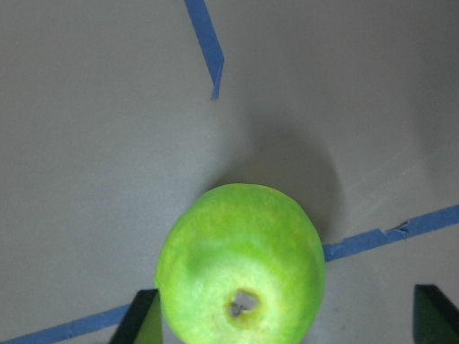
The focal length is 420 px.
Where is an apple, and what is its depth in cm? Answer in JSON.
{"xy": [241, 272], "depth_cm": 16.4}
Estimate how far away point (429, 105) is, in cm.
21.1
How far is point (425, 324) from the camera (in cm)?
13.5
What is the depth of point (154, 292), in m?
0.143
